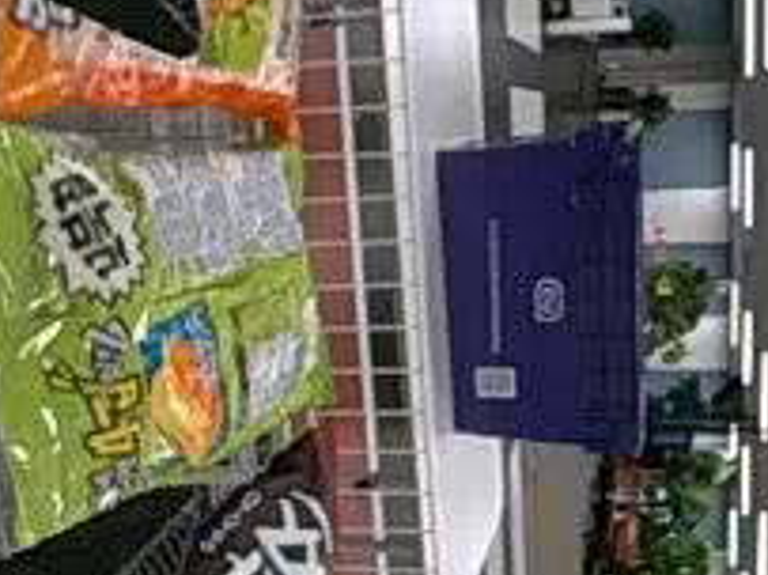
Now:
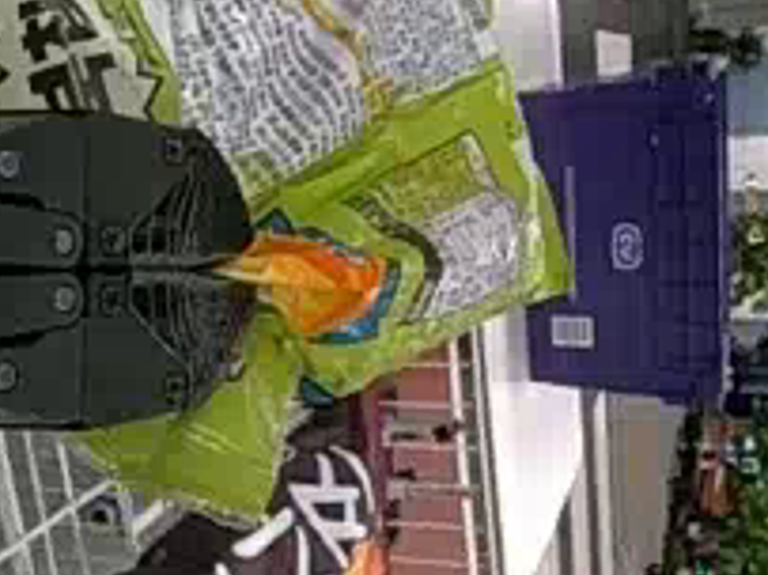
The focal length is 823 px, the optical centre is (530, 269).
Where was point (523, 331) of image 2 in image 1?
[448, 382]
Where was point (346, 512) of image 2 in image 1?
[308, 554]
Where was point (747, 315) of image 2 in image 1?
[657, 366]
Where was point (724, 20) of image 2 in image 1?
[631, 79]
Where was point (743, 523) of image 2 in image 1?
out of view
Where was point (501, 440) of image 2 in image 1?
[427, 492]
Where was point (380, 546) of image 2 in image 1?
out of view
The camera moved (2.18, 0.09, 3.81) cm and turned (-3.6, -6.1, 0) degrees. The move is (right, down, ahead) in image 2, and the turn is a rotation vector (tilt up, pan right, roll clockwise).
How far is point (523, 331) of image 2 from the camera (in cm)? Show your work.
Same point in image 1: (448, 382)
Lens distortion: small
With the camera's turn undone = (448, 382) rotated by (3.6, 6.1, 0) degrees = (536, 329)
Disparity in x = 536 − 523 = 13 px
Pixels from centre = 536 − 530 = 6 px
Depth = (focal length × move right − pixels from centre × move ahead) ÷ disparity = (823 × 2.18 − 6 × 3.81) ÷ 13 = (1794.14 − 22.86) ÷ 13 = 1771.28 ÷ 13 = 136.3 cm
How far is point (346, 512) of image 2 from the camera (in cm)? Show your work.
Same point in image 1: (308, 554)
Lens distortion: small
With the camera's turn undone = (308, 554) rotated by (3.6, 6.1, 0) degrees = (403, 492)
Disparity in x = 403 − 346 = 57 px
Pixels from centre = 403 − 530 = -127 px
Depth = (focal length × move right − pixels from centre × move ahead) ÷ disparity = (823 × 2.18 − (-127) × 3.81) ÷ 57 = (1794.14 − (-483.87)) ÷ 57 = 2278.01 ÷ 57 = 40.0 cm
